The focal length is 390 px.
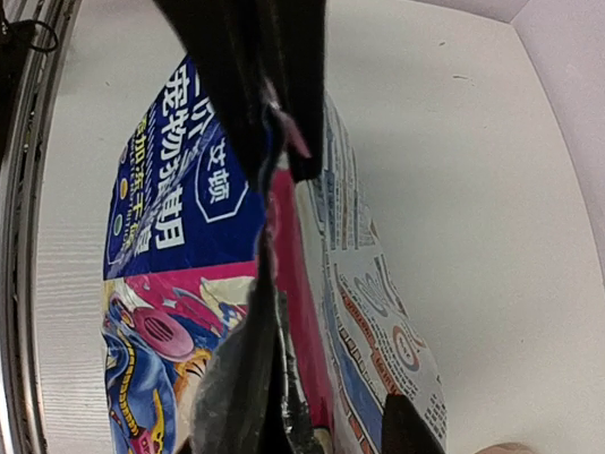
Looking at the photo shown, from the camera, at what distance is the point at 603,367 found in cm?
41.1

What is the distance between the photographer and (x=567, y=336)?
0.410m

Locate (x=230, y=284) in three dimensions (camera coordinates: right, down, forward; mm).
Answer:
(-20, 16, 104)

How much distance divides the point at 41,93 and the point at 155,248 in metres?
0.374

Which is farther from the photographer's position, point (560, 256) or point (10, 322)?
point (560, 256)

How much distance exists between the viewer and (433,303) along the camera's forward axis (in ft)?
1.256

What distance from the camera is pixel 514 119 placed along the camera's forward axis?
0.496 meters

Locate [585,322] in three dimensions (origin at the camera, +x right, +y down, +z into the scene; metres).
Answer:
(0.384, 0.130, 0.423)

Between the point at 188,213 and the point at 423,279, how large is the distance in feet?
1.060

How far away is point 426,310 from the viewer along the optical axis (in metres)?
0.379

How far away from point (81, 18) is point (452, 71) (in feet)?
1.675

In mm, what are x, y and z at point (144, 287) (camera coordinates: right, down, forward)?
(-59, 23, 137)

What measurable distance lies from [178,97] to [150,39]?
1.095 feet

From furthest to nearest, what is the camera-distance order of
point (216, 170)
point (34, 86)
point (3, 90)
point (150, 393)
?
point (34, 86) > point (3, 90) > point (150, 393) > point (216, 170)

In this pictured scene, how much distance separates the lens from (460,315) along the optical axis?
38.6 centimetres

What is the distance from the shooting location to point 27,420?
264 mm

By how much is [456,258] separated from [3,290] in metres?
0.463

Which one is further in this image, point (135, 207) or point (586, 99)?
point (586, 99)

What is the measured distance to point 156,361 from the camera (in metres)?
0.173

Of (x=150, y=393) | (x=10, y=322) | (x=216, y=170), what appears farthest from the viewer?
(x=10, y=322)

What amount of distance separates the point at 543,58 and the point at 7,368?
0.848 meters

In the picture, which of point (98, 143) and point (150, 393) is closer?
point (150, 393)

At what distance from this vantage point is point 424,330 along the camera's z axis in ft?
1.221
